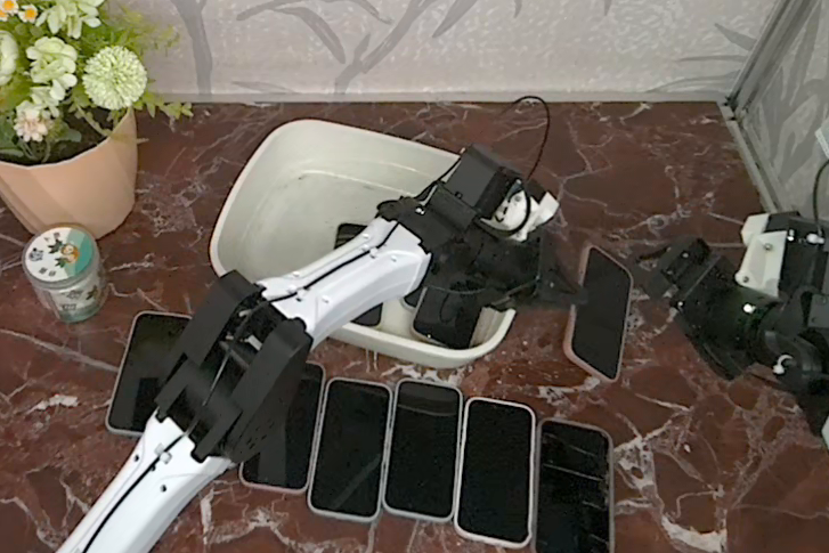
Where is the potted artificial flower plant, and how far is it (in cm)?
(50, 122), 95.1 cm
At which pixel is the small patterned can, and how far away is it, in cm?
(64, 266), 94.9 cm
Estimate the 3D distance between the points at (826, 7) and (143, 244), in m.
0.940
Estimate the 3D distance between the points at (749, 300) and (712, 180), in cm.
48.3
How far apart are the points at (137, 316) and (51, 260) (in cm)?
12.0
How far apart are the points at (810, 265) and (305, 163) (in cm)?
62.7
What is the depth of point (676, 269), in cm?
74.1
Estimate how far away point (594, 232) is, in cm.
108.7
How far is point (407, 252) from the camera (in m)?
0.754
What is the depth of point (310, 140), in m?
1.084
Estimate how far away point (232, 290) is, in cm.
65.7
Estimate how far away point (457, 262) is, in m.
0.801
